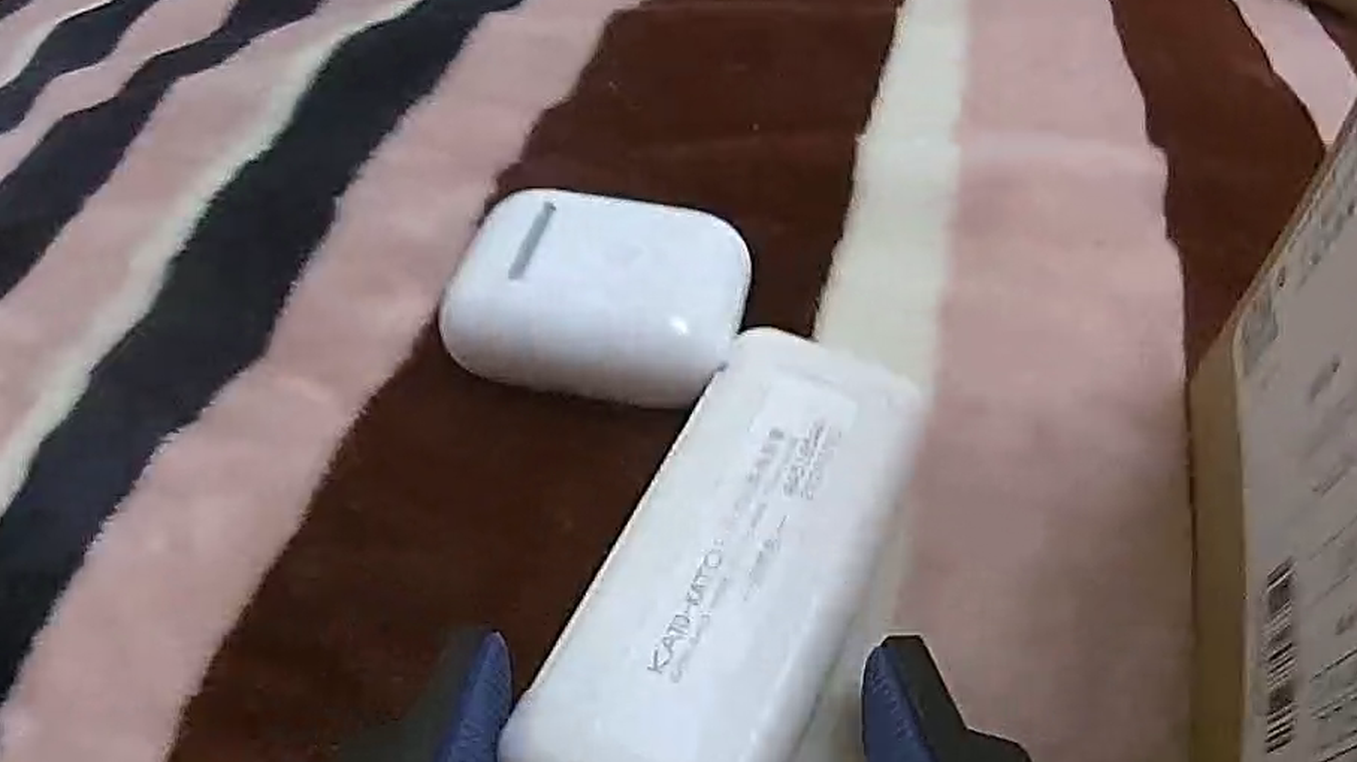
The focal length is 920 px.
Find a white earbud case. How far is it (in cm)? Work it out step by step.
Position in the image: (600, 299)
Endpoints: (454, 275), (742, 320)
Size in pixels = sqrt((742 - 454)^2 + (320 - 275)^2) = 291 px
Physical size ≈ 5.2 cm
Distance from the camera = focal length * physical size / size in pixels = 920 * 5.2 / 291 = 16.4 cm
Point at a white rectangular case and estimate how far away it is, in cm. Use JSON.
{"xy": [719, 599], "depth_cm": 11.9}
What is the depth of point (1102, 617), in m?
0.136
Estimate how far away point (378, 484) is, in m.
0.147
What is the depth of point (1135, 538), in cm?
14.5
